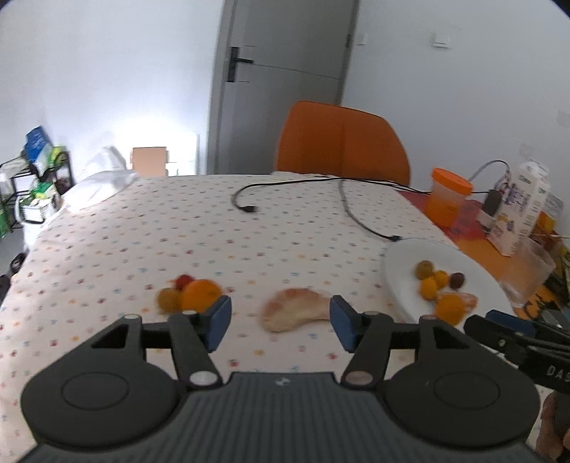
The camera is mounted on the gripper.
closer to camera: the orange chair at <341, 146> or the small red fruit at <183, 281>? The small red fruit
closer to camera: the pale pink fruit segment at <293, 313> or the spot at pixel <464, 292>? The pale pink fruit segment at <293, 313>
closer to camera: the brownish-yellow fruit at <168, 299> or the spot at pixel <342, 284>? The brownish-yellow fruit at <168, 299>
closer to camera: the spot at pixel <120, 131> or the spot at pixel <110, 245>? The spot at pixel <110, 245>
The spot at pixel <464, 292> from the orange chair at <341, 146>, distance? 0.633 meters
Would you say the spot at pixel <103, 70> or the spot at pixel <360, 22> is farther from the camera? The spot at pixel <360, 22>
